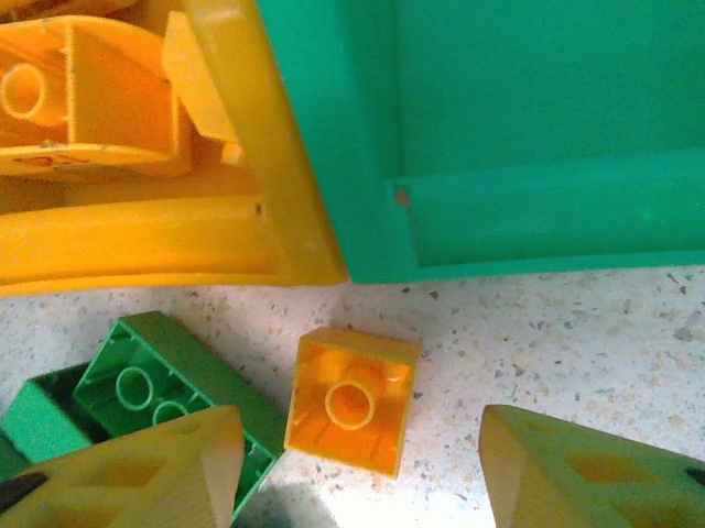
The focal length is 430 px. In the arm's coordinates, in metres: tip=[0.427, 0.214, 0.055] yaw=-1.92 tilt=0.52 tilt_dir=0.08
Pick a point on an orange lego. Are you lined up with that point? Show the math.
Orange lego: at (353, 399)
Where the gripper would land: (377, 402)
Gap right in the picture ≈ -0.007 m
Gap up in the picture ≈ -0.001 m
Picture right, in the arm's axes = (cos(yaw), sin(yaw)) = (cos(-1.92), sin(-1.92)) = (-0.342, -0.940)
Picture up, in the arm's axes = (-sin(yaw), cos(yaw)) = (0.940, -0.342)
Move = gap right * picture right + gap up * picture up = -0.007 * (-0.342, -0.940) + (-0.001) * (0.940, -0.342) = (0.001, 0.007) m
Target = tip + move = (0.427, 0.214) + (0.001, 0.007) = (0.428, 0.221) m
Length of the move = sqrt(0.001^2 + 0.007^2) = 0.007 m
Lined up (within 0.02 m)? 0.007 < 0.02, so yes
